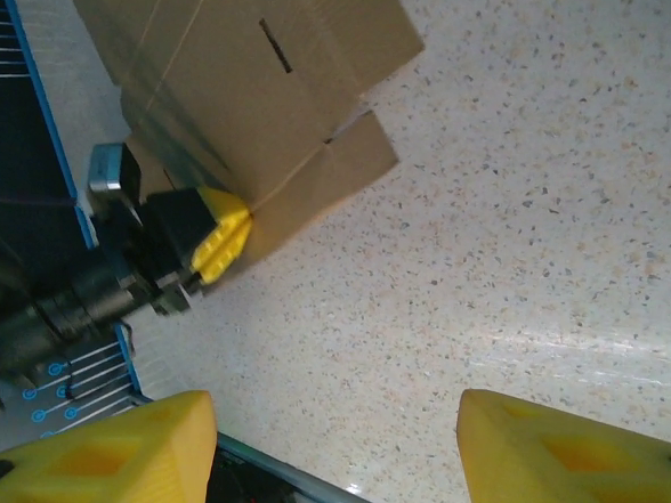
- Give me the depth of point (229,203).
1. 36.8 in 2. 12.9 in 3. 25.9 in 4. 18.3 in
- 2
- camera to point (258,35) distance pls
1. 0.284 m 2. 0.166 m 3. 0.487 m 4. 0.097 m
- 1
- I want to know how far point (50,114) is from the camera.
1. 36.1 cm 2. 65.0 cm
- 2
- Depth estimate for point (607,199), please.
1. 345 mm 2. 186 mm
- 2
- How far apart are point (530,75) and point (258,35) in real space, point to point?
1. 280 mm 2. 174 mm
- 2
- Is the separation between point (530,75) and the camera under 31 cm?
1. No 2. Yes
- 2
